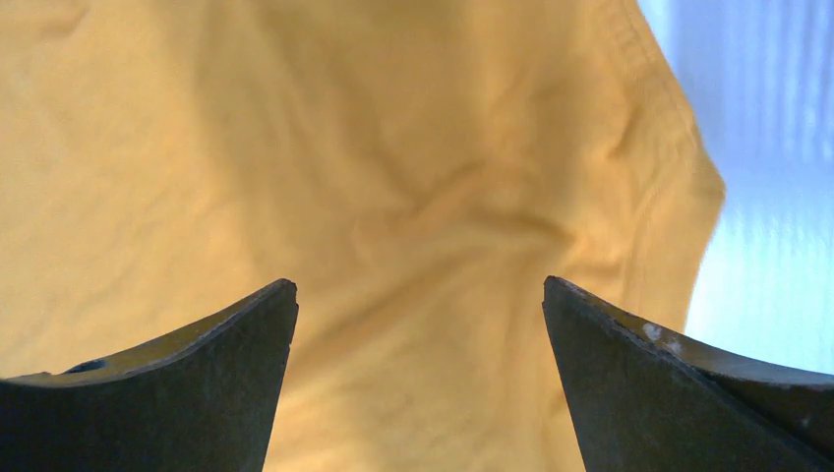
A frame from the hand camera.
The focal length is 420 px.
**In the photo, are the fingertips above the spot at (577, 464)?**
Yes.

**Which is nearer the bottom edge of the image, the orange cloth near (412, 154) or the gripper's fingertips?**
The gripper's fingertips.

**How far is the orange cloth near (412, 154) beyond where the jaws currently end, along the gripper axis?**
0.059 m.

